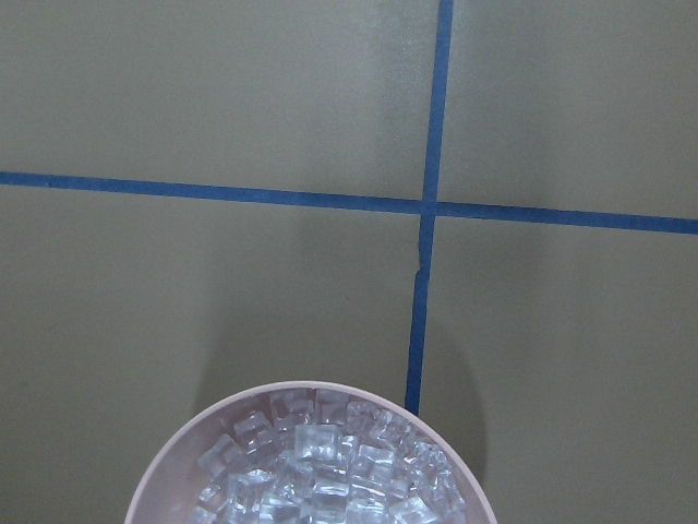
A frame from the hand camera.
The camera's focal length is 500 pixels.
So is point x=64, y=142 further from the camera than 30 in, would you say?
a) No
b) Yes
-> a)
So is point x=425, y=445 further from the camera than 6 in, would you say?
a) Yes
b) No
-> a)
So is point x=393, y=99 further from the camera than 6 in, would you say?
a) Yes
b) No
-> a)
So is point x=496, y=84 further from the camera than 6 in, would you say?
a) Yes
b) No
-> a)
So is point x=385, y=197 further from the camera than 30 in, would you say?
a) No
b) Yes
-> a)
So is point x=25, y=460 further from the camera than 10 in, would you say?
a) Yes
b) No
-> a)
